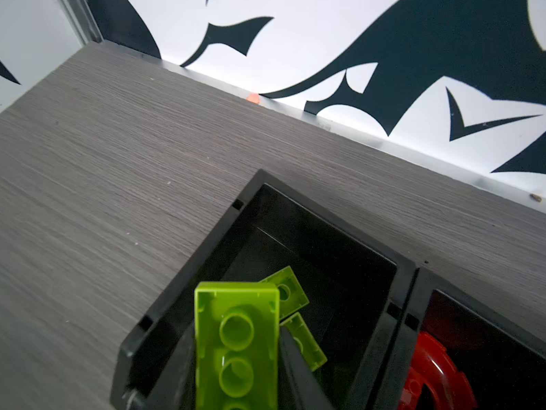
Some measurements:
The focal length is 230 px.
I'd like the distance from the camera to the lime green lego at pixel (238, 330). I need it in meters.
0.083 m.

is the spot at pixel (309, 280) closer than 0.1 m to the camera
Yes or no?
No.

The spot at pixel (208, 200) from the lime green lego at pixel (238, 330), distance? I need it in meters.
0.186 m.

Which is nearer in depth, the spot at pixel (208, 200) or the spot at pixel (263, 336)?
The spot at pixel (263, 336).

